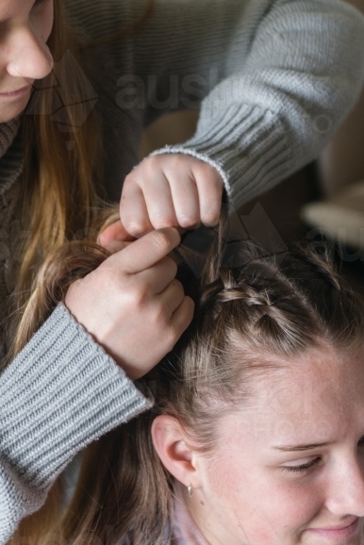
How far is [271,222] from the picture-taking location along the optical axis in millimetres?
872

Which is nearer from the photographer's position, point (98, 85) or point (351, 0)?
point (98, 85)

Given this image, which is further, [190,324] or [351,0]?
[351,0]

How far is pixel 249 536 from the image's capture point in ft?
2.33

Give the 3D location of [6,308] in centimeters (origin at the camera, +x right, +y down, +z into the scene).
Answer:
(-16, 3, 81)

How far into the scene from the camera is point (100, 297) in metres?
0.62

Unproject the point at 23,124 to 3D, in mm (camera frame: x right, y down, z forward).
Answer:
(-139, -129, 794)

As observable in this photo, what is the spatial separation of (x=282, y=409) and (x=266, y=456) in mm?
37

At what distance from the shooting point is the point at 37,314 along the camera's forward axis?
0.71 metres

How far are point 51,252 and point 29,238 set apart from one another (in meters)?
0.05

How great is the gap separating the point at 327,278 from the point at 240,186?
0.34 feet

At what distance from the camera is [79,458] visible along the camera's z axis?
2.72ft

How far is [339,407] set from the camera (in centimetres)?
67

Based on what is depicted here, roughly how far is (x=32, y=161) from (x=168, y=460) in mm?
294

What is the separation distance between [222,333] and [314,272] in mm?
95

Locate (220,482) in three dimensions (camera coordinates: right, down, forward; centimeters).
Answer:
(3, 16, 71)

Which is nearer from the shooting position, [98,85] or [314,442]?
[314,442]

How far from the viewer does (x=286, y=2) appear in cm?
94

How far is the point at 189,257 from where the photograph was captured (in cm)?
74

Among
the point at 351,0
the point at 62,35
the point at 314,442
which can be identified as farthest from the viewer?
the point at 351,0

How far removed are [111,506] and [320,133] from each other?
1.26 ft

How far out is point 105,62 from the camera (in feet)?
2.97

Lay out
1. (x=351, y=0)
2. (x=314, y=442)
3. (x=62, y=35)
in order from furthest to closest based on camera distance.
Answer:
1. (x=351, y=0)
2. (x=62, y=35)
3. (x=314, y=442)
